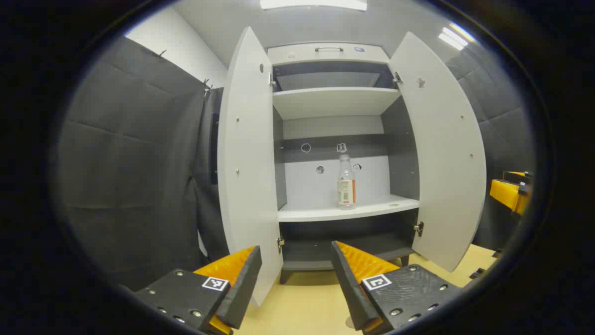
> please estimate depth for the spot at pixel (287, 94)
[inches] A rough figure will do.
20 inches
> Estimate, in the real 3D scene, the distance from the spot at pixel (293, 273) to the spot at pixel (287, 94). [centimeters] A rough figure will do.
81 centimeters
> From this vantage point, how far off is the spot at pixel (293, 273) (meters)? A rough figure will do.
0.55 meters
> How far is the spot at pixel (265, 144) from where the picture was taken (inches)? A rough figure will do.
16 inches
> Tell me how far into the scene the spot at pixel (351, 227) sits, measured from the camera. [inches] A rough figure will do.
27 inches
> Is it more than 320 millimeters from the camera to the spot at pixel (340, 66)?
yes
